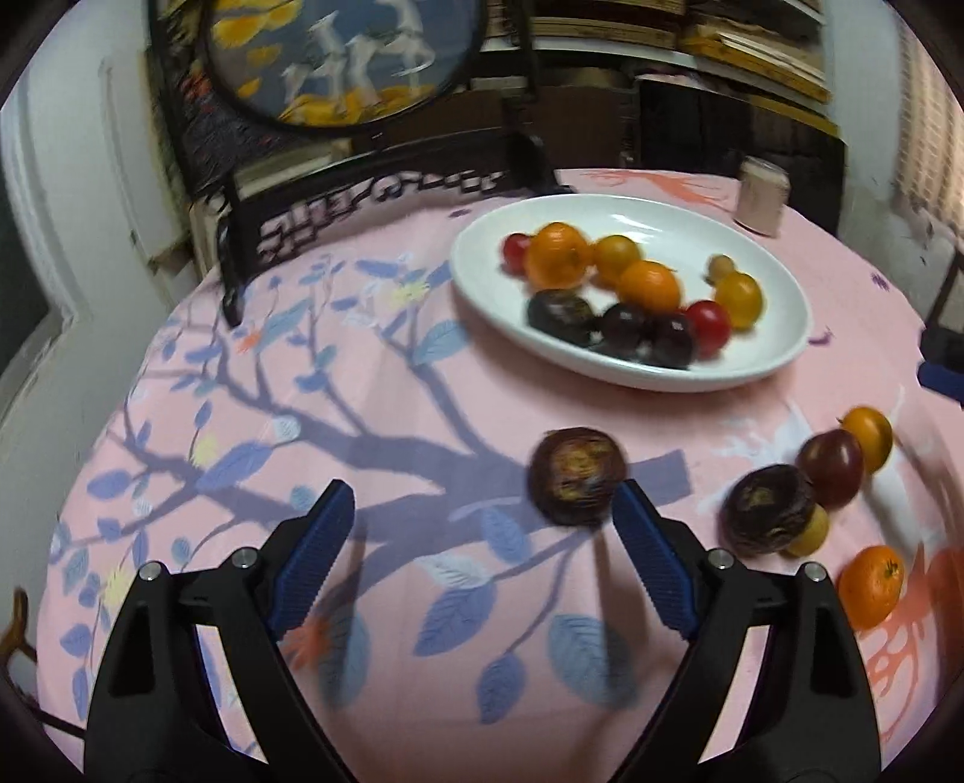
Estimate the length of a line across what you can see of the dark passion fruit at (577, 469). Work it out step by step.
True size ~ 4.0 cm
Opposite edges: (552, 523), (596, 430)
Apparent size = sqrt((596 - 552)**2 + (523 - 430)**2) = 103 px
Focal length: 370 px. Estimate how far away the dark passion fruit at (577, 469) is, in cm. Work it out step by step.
Depth = focal length * true size / apparent size = 370 * 4.0 / 103 = 14.4 cm
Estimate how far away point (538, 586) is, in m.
0.120
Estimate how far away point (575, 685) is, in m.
0.091
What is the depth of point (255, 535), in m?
0.140
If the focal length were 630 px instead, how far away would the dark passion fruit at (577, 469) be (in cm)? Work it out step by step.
Depth = focal length * true size / apparent size = 630 * 4.0 / 103 = 24.5 cm
